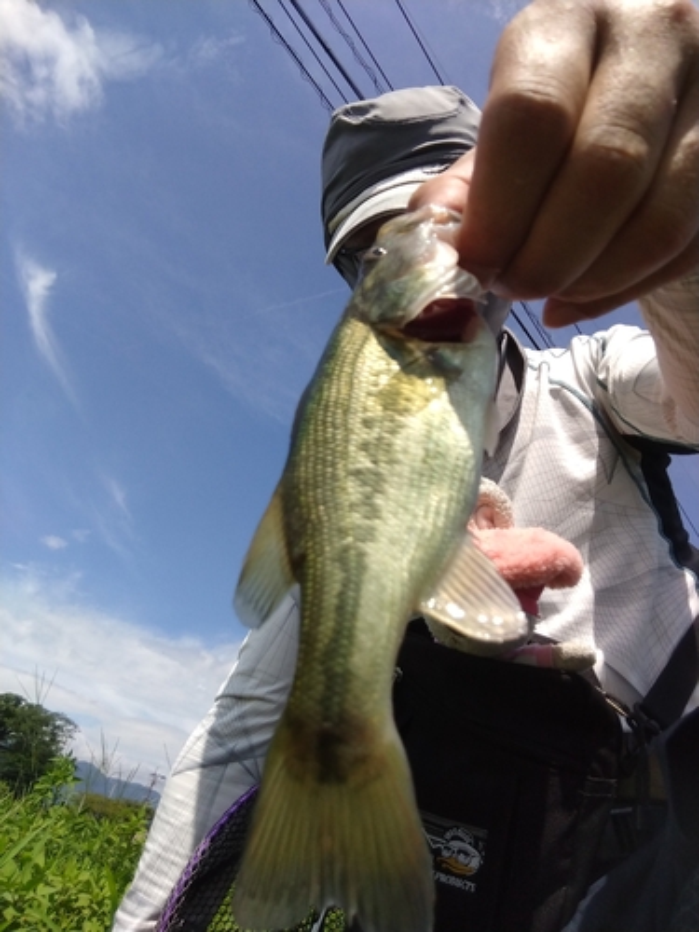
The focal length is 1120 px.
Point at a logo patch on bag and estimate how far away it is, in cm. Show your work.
Location: (455, 850)
Opposite edges: (431, 813), (474, 891)
Apparent size = sqrt((474 - 431)^2 + (891 - 813)^2) = 89 px
Physical size: about 6.1 cm
Depth = focal length * physical size / apparent size = 1120 * 6.1 / 89 = 76.8 cm
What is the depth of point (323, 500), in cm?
61.0
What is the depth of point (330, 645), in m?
0.57
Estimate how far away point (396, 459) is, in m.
0.61
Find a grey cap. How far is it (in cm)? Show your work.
Location: (388, 153)
Opposite edges: (323, 213), (461, 92)
Apparent size = sqrt((461 - 323)^2 + (213 - 92)^2) = 184 px
Physical size: about 20.7 cm
Depth = focal length * physical size / apparent size = 1120 * 20.7 / 184 = 126.0 cm
